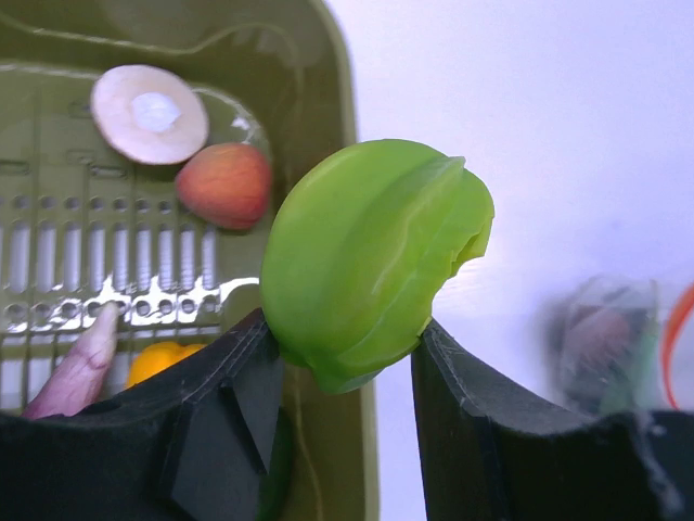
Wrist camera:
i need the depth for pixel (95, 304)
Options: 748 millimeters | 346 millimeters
346 millimeters
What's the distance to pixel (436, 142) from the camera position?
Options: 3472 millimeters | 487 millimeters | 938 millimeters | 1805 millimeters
487 millimeters
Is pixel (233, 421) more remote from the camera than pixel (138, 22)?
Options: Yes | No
No
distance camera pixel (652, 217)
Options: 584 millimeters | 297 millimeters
584 millimeters
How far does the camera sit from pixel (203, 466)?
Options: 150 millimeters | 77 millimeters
77 millimeters
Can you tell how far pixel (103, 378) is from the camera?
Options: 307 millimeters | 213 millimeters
307 millimeters
